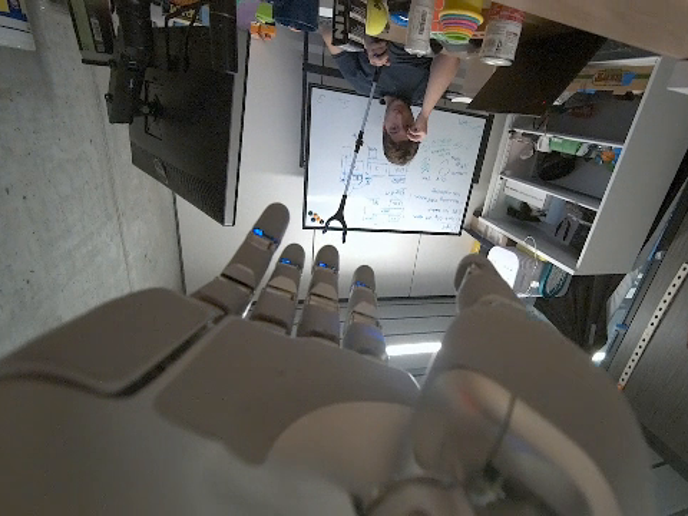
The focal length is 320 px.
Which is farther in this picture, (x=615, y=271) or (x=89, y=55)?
(x=615, y=271)

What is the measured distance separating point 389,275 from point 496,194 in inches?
40.23

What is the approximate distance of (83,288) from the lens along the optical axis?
3.875ft

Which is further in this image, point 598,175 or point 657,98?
point 598,175

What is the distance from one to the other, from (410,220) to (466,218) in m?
0.562

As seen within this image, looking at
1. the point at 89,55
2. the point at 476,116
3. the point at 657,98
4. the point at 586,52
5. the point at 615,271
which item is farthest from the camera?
the point at 476,116

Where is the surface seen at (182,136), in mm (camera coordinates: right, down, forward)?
(-369, -260, 803)

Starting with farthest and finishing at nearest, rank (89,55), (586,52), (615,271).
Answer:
(615,271)
(89,55)
(586,52)

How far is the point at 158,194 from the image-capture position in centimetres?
190.3

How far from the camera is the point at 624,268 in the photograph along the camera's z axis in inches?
62.80

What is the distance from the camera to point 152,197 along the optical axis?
71.71 inches

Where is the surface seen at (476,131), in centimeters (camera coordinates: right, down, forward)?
(88.1, -77.1, 201.6)

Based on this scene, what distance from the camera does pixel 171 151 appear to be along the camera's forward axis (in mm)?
849

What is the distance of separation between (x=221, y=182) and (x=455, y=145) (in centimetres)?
172.4

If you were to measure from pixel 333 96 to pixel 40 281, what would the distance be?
1447 mm

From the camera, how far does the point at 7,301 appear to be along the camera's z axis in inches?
34.01

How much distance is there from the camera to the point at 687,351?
1.426 meters

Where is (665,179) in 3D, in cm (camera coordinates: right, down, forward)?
(161.2, -36.2, 141.1)

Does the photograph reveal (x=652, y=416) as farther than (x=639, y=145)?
Yes

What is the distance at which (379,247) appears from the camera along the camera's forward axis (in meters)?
2.488

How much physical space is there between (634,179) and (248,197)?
2.209 meters

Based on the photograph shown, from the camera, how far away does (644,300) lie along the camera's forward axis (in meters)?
1.636

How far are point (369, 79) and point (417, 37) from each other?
974 mm
